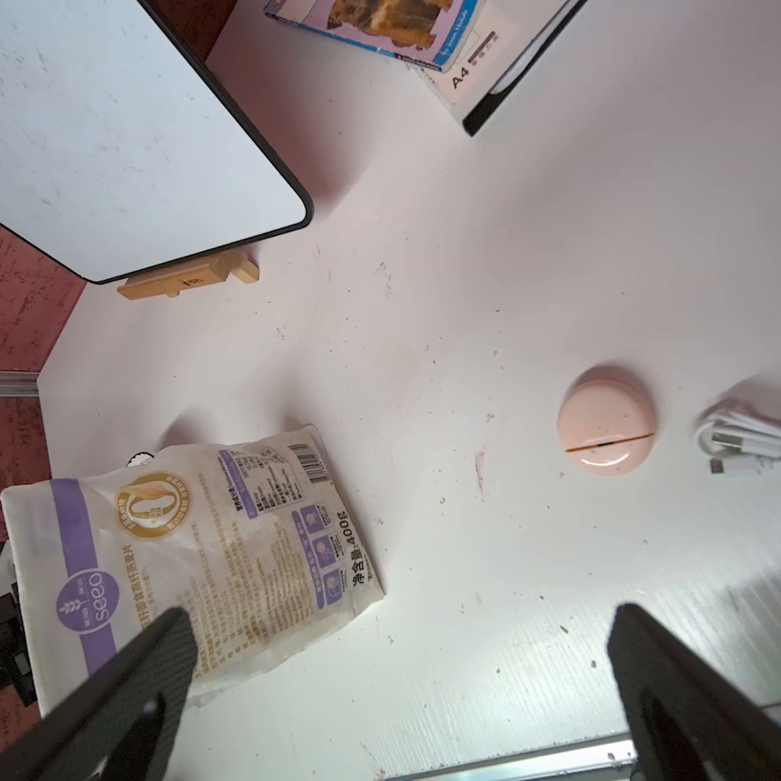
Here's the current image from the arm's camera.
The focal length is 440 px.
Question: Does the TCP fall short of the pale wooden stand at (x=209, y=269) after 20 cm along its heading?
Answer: Yes.

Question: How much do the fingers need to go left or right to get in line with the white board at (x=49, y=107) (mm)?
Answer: Roughly 251 mm to the left.

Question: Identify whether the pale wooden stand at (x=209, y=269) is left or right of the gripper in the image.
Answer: That's left.

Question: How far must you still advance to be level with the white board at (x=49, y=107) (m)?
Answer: Looks like 0.298 m.

